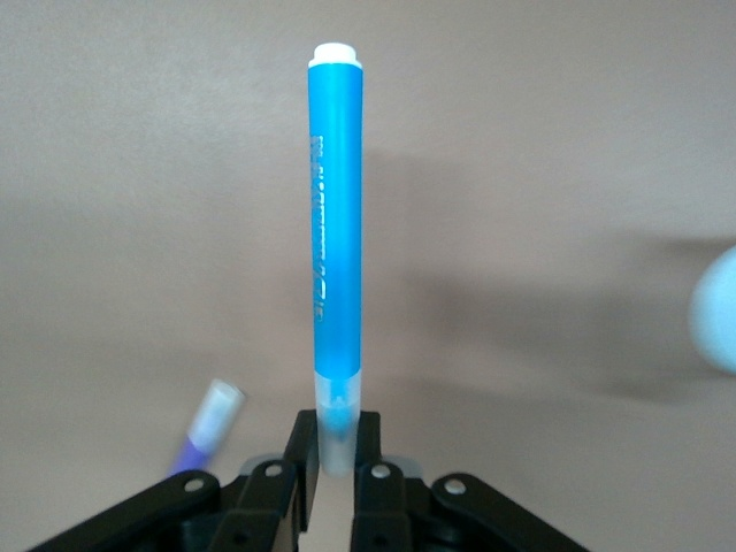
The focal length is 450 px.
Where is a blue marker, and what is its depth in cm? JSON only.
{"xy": [336, 71], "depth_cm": 11.1}
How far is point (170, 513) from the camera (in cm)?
10.0
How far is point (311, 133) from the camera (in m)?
0.120
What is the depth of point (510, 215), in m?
0.229
